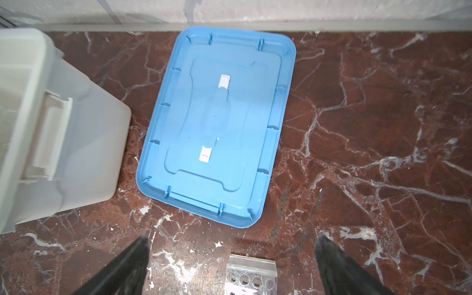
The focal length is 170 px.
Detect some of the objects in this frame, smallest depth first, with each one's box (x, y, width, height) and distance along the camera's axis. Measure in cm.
- metal block with holes: [224, 254, 53, 41]; 24.9 cm
- blue plastic lid: [136, 27, 160, 201]; 31.5 cm

